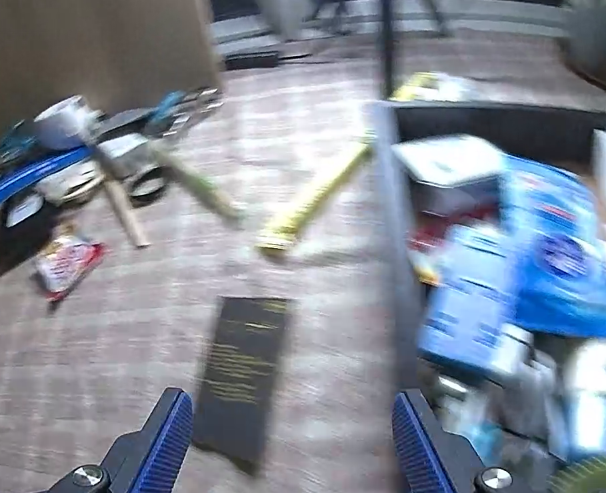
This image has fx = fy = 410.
In camera coordinates, the spot at (243, 193) has a depth of 0.30 meters.
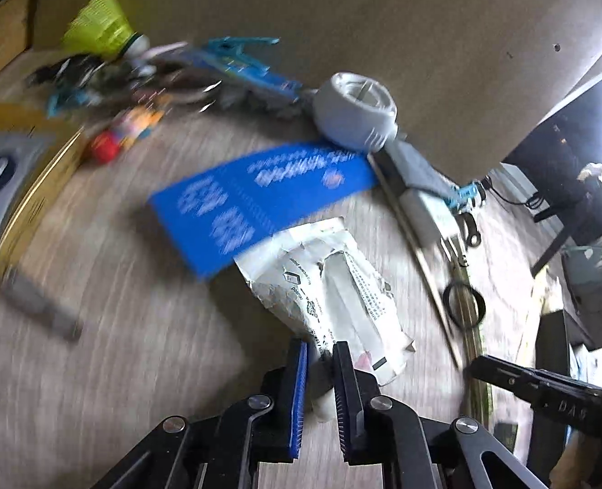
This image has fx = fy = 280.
In camera coordinates, the spot at (456, 178) has a depth of 0.26 meters.
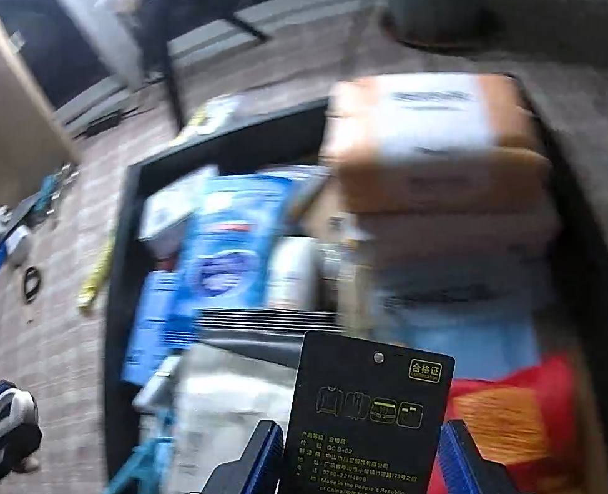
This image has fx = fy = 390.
In camera coordinates, the spot at (171, 482) has a depth of 0.14 meters.
